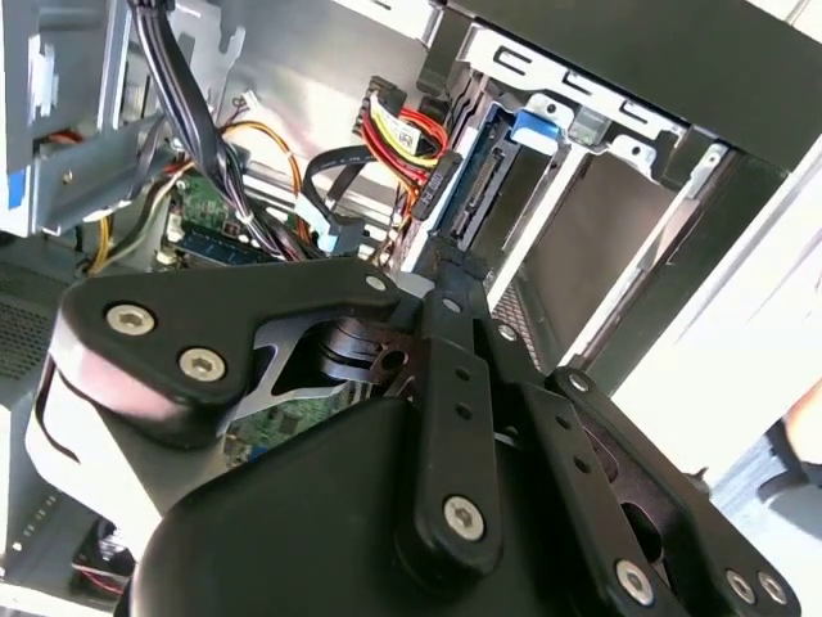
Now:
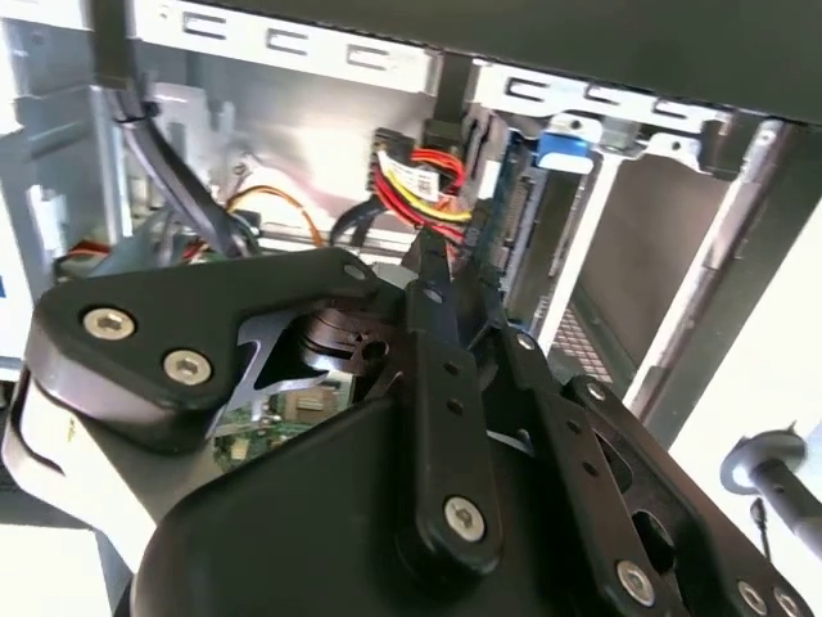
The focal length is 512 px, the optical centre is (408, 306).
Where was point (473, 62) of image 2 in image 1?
[471, 24]
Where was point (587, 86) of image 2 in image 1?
[566, 71]
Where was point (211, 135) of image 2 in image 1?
[218, 56]
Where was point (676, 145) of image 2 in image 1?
[635, 150]
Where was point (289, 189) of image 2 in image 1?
[281, 132]
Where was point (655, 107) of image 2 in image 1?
[623, 106]
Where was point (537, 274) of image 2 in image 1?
[490, 243]
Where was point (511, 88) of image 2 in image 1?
[500, 56]
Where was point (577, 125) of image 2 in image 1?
[552, 109]
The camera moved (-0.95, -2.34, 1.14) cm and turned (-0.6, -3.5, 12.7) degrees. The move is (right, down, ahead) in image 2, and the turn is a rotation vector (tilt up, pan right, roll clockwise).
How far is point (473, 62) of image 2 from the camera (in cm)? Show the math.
In image 1: (471, 24)
Lens distortion: small
Without the rotation = (471, 24) rotated by (0.6, 3.5, -12.7) degrees = (438, 5)
Shift in y = 5 - 62 = -57 px
Pixels from centre = 5 - 306 = -301 px
Depth = (focal length × move down - pixels from centre × move ahead) / shift = (512 × (-2.34) - (-301) × 1.14) / (-57) = (-1198.08 - (-343.14)) / (-57) = -854.94 / (-57) = 15.0 cm
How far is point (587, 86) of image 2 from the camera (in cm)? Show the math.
In image 1: (566, 71)
Lens distortion: small
Without the rotation = (566, 71) rotated by (0.6, 3.5, -12.7) degrees = (544, 27)
Shift in y = 27 - 86 = -59 px
Pixels from centre = 27 - 306 = -279 px
Depth = (focal length × move down - pixels from centre × move ahead) / shift = (512 × (-2.34) - (-279) × 1.14) / (-59) = (-1198.08 - (-318.06)) / (-59) = -880.02 / (-59) = 14.9 cm
